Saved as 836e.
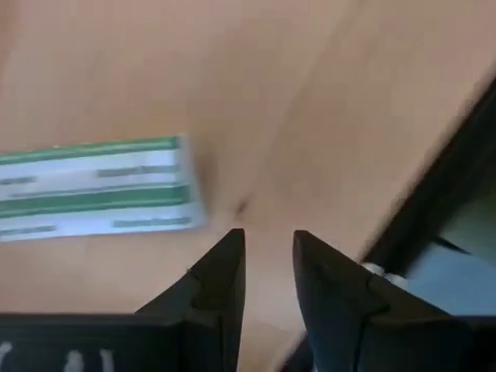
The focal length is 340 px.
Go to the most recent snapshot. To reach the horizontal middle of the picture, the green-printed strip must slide right.
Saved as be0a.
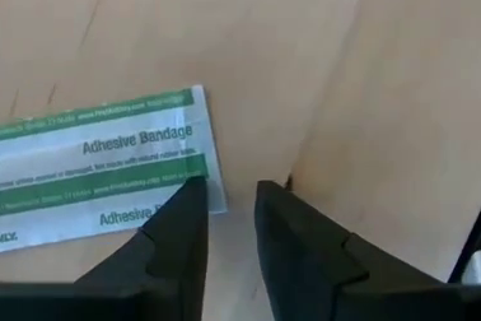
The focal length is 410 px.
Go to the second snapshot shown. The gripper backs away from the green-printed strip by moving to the right.
